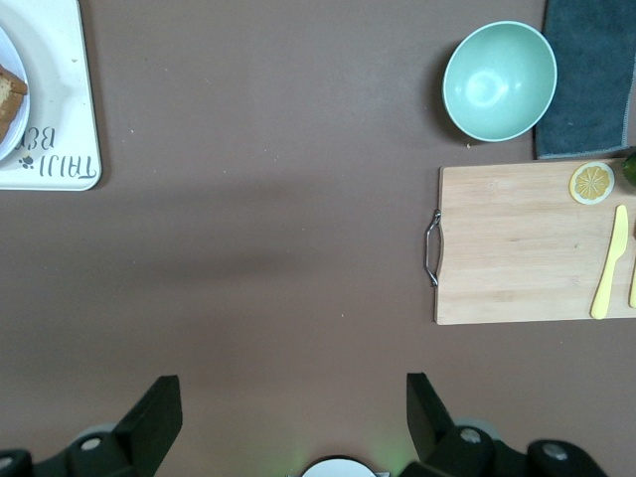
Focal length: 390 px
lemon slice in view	Yes
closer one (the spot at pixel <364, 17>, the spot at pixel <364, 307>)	The spot at pixel <364, 17>
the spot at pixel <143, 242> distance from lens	56.4 cm
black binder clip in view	No
